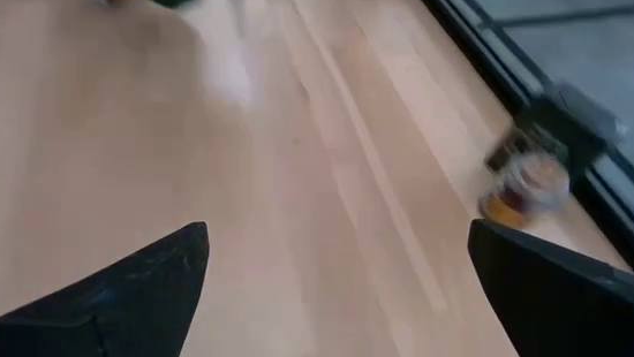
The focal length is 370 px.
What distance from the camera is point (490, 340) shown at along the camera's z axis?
0.793ft

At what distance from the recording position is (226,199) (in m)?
0.281

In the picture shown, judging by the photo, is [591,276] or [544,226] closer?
[591,276]

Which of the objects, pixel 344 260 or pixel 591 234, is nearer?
pixel 344 260

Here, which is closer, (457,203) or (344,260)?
(344,260)

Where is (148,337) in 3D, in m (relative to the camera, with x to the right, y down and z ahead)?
(-0.034, 0.032, 0.073)

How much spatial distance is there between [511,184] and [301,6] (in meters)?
0.317

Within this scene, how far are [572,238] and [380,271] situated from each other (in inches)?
6.14

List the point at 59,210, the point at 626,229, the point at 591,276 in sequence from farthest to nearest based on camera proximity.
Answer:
1. the point at 626,229
2. the point at 59,210
3. the point at 591,276

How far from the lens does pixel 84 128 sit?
0.307 meters

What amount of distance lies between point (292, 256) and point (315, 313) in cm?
4.2

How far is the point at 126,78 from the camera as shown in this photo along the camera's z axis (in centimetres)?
34.6

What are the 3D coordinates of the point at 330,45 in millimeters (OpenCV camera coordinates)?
(14, -144, 406)

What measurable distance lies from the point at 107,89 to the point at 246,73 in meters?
0.129

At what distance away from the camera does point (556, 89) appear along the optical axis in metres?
0.267

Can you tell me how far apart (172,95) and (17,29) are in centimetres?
19.8

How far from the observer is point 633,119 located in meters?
1.743

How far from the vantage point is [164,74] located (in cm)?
35.4

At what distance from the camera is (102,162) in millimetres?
288

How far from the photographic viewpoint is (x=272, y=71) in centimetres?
37.2

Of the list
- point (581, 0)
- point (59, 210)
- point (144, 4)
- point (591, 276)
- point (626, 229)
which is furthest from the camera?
point (581, 0)

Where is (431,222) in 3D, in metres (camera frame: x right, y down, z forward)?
(0.087, 0.034, 0.288)

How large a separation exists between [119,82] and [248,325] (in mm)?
257
